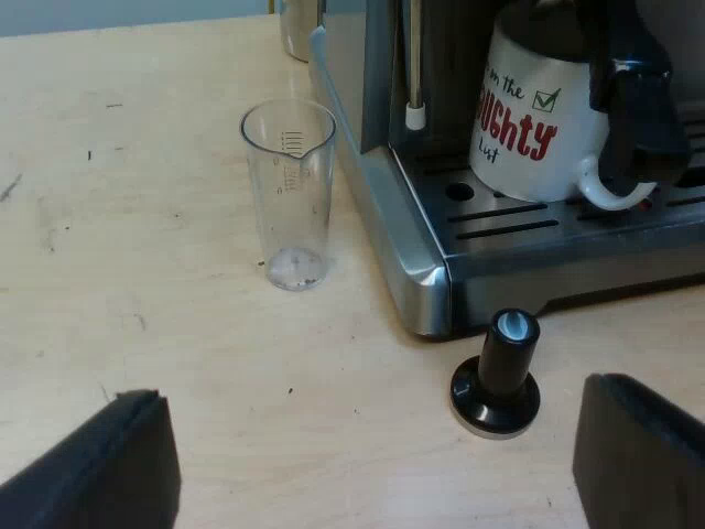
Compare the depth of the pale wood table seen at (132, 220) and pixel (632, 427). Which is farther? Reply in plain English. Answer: The pale wood table seen at (132, 220) is deeper.
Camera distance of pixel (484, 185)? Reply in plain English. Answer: I'd estimate 17 inches.
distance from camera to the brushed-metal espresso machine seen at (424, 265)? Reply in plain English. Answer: Depth: 15 inches.
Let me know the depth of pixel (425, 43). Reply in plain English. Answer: It's 16 inches away.
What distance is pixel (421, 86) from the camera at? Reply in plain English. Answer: Pixel (421, 86) sits about 16 inches away.
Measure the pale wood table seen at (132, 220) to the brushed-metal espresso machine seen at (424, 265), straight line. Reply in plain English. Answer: My estimate is 9 inches.
